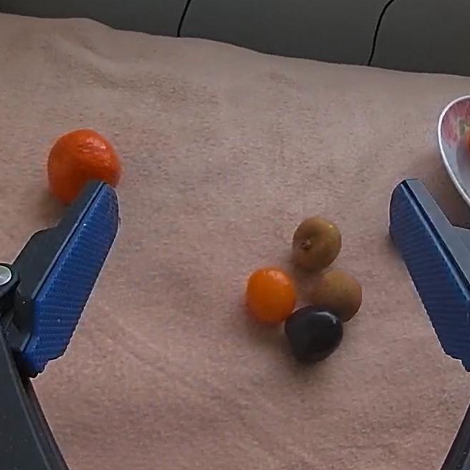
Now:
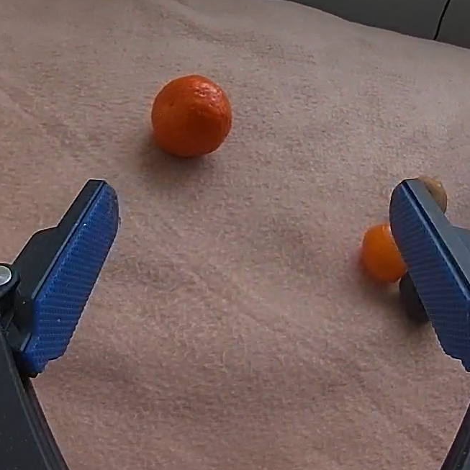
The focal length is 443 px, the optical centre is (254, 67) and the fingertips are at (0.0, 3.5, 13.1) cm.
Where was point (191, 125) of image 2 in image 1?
[76, 179]
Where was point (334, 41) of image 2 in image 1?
[243, 78]
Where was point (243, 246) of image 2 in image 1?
[131, 289]
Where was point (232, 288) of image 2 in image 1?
[118, 330]
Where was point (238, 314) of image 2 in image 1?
[122, 353]
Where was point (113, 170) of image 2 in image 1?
[15, 221]
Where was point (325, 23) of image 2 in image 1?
[238, 59]
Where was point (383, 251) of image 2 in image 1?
[267, 293]
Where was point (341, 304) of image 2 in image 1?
[224, 345]
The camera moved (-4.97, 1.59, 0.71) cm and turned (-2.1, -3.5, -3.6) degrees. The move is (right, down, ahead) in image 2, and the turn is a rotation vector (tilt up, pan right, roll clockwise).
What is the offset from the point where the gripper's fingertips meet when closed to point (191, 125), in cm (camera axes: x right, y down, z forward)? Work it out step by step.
Match in image 1: (76, 179)
Lens distortion: too large to triangulate
Depth ≈ 20.8 cm
Right of the camera = (x − centre x) × depth ÷ focal length = (191 − 254) × 20.8 ÷ 443 = -3.0 cm
Down from the camera = (y − centre y) × depth ÷ focal length = (125 − 67) × 20.8 ÷ 443 = 2.7 cm
From the fingertips = (right, down, depth) − fingertips = (-3.0, 2.7, 20.8) − (0.0, 3.5, 13.1) = (-3.0, -0.8, 7.7) cm
Is that point where the fingertips would close? no
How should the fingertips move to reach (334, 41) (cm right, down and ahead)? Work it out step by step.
Match in image 1: (243, 78)
Lens distortion: small
With the camera's turn undone = (243, 78) rotated by (2.1, 3.5, 3.6) degrees = (270, 62)
Disparity in x = 270 − 334 = -64 px
Pixels from centre = 270 − 254 = 16 px
Depth = (focal length × move right − pixels from centre × move ahead) ÷ disparity = (443 × (-4.97) − 16 × 0.71) ÷ (-64) = (-2201.71 − 11.36) ÷ (-64) = -2213.07 ÷ (-64) = 34.6 cm
Right of the camera = (x − centre x) × depth ÷ focal length = (334 − 254) × 34.6 ÷ 443 = 6.2 cm
Down from the camera = (y − centre y) × depth ÷ focal length = (41 − 67) × 34.6 ÷ 443 = -2.0 cm
From the fingertips = (right, down, depth) − fingertips = (6.2, -2.0, 34.6) − (0.0, 3.5, 13.1) = (6.2, -5.5, 21.5) cm
Is that point where the fingertips would close? no
